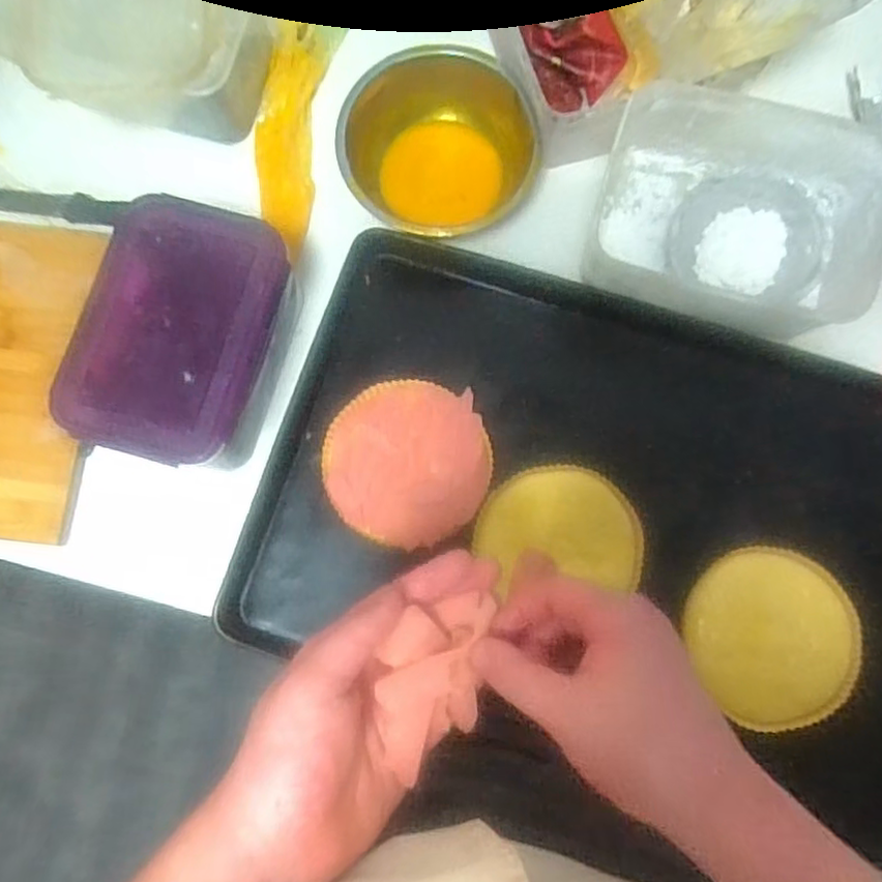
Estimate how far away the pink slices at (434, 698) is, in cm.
36.5
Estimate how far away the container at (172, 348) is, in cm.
60.0
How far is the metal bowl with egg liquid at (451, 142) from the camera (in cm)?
66.0
